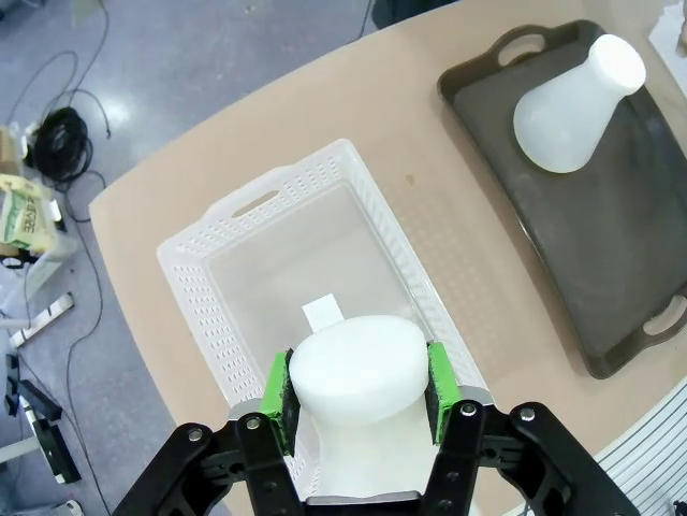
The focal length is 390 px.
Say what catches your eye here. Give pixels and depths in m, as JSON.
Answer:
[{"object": "carried flask", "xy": [361, 413], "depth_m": 0.120}]

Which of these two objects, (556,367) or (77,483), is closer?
(556,367)

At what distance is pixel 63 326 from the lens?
1360mm

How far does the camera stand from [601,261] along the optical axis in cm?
38.4

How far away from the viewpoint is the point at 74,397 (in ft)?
4.370

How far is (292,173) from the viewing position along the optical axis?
13.78 inches

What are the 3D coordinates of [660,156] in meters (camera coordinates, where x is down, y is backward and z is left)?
(-0.142, -0.383, -0.427)

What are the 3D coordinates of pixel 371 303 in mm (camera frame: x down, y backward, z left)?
(43, -401, -30)

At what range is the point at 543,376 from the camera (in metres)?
0.383

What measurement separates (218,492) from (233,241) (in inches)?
13.27

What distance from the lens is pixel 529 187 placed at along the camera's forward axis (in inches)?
15.61

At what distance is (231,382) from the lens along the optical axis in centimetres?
34.7

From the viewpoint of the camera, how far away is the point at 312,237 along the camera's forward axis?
411 millimetres

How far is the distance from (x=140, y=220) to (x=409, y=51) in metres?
0.389

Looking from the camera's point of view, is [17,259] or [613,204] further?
[17,259]

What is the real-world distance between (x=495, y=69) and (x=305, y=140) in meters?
0.246

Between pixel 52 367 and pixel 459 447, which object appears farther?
pixel 52 367

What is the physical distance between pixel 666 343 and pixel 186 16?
6.475ft
